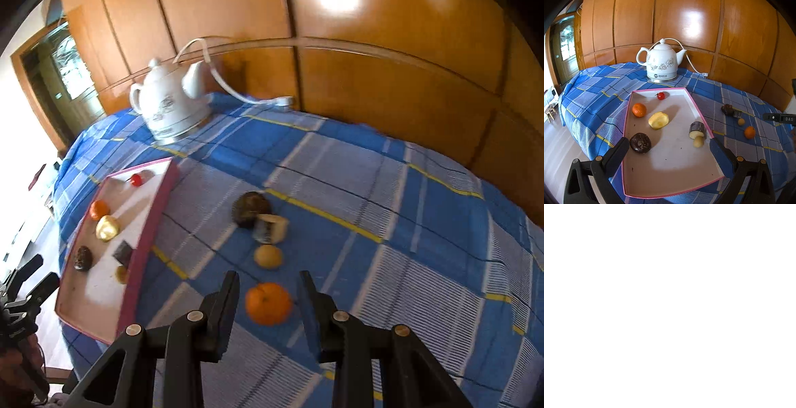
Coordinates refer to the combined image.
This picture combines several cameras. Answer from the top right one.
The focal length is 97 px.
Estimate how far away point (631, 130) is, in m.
0.22
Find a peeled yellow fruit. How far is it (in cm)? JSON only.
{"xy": [658, 120], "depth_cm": 23.0}
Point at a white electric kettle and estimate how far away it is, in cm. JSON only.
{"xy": [661, 62], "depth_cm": 36.6}
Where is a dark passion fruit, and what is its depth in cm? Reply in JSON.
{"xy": [640, 142], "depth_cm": 17.7}
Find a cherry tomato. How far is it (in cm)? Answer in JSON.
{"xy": [661, 95], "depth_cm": 31.1}
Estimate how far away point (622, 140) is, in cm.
9.1
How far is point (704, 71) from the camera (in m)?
0.52
